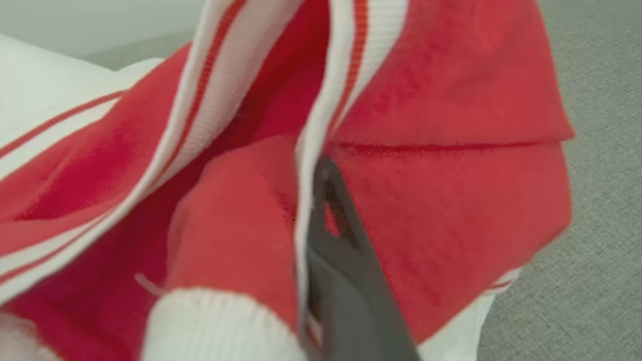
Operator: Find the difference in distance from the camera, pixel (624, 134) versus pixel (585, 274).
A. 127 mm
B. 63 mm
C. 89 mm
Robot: B.
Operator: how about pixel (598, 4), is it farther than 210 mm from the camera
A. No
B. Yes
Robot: B.
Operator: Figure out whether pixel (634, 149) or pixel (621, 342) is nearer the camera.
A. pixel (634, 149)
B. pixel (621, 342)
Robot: B.
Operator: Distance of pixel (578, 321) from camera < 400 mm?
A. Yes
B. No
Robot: A.
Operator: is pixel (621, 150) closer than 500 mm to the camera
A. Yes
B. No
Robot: A.
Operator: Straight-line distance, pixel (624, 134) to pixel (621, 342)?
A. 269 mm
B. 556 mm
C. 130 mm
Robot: C.
